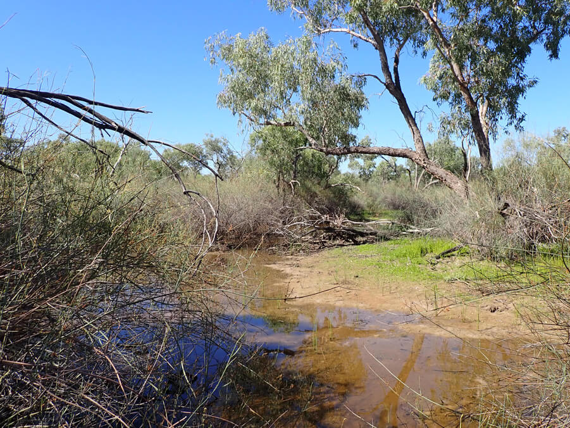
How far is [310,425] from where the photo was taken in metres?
3.32

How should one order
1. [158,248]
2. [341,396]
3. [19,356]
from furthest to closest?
[341,396]
[158,248]
[19,356]

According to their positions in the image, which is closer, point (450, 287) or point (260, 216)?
point (450, 287)

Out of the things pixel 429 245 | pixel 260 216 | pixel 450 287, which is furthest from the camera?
pixel 260 216

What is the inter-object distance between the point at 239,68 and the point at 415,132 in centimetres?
757

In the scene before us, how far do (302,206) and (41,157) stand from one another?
40.6 ft

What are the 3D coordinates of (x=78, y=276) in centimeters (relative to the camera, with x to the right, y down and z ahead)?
(-123, 37, 234)

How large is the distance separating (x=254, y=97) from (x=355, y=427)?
1438cm

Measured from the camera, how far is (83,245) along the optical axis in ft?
8.01

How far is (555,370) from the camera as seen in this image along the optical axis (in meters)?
2.66

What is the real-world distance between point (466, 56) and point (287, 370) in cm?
1252

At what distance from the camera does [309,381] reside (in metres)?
4.10

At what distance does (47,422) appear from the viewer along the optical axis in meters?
1.86

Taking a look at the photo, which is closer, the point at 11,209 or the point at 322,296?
the point at 11,209

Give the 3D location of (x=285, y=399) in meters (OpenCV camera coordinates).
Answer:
(0.01, 1.77, 3.70)

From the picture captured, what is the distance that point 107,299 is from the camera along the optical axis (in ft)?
8.16

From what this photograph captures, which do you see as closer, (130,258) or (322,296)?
(130,258)

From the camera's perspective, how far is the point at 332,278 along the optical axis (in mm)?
9025

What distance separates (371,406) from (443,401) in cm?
69

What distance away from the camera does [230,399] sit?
11.7ft

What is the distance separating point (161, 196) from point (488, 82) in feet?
40.0

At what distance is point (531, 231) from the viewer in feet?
27.9

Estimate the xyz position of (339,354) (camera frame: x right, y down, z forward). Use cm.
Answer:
(68, 175, 485)
